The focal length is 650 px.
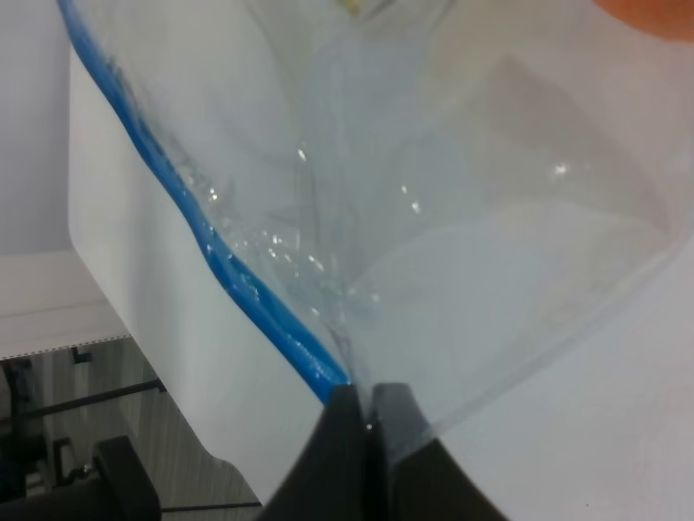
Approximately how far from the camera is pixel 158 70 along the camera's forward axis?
46.6 centimetres

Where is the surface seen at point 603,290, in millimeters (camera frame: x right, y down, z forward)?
(88, 9, 225)

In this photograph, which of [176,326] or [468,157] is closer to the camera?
[468,157]

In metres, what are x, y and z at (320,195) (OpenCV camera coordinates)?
(-0.013, -0.036, 0.346)

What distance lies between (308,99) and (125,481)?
0.325 meters

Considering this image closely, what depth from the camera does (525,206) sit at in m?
0.250

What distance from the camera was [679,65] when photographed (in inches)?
7.67

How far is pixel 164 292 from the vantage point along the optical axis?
0.525 meters

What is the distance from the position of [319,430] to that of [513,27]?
0.633ft

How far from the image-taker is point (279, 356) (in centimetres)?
39.4

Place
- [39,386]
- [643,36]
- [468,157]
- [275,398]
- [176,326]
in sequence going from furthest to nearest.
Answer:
[39,386], [176,326], [275,398], [468,157], [643,36]

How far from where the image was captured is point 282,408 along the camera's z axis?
40.0 centimetres

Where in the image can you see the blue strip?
(206, 239)

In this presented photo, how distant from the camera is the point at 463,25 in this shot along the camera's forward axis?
0.260m

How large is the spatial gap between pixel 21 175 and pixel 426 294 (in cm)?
54.3

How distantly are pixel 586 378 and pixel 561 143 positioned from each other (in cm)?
8.3

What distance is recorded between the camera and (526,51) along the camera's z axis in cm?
23.8

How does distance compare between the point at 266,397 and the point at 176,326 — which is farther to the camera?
the point at 176,326
